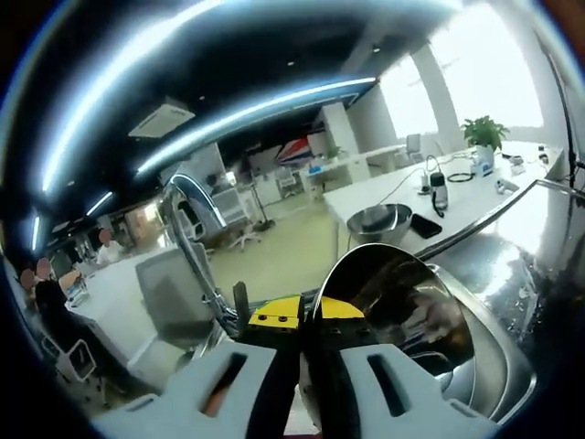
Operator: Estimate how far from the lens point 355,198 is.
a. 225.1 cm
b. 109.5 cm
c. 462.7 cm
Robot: b
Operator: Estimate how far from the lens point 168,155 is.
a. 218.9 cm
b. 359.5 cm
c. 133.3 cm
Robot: b
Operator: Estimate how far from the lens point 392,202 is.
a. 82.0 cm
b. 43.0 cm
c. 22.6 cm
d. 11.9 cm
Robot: a
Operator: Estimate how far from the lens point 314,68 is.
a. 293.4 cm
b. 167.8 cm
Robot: a
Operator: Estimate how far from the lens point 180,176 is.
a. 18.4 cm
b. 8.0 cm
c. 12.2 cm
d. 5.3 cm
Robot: a
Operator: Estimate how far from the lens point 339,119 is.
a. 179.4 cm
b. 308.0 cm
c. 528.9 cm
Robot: c
